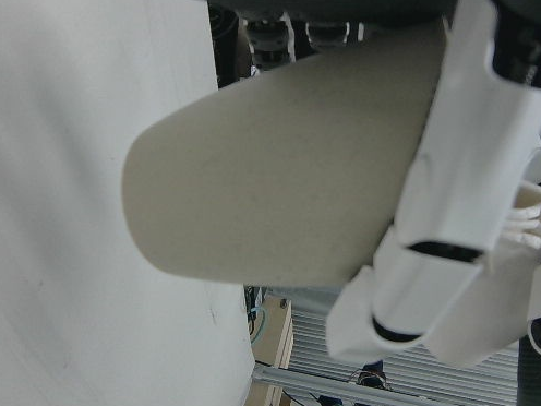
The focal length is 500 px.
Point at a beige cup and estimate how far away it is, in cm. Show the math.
Pixel: (281, 196)
Endpoints: (269, 72), (331, 285)
Apparent size = sqrt((331 - 269)^2 + (285 - 72)^2) = 222 px
Actual size ≈ 5.4 cm
Depth = focal length * actual size / apparent size = 500 * 5.4 / 222 = 12.2 cm
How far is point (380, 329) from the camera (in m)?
0.106
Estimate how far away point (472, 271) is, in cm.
9.0
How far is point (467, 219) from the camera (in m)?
0.085
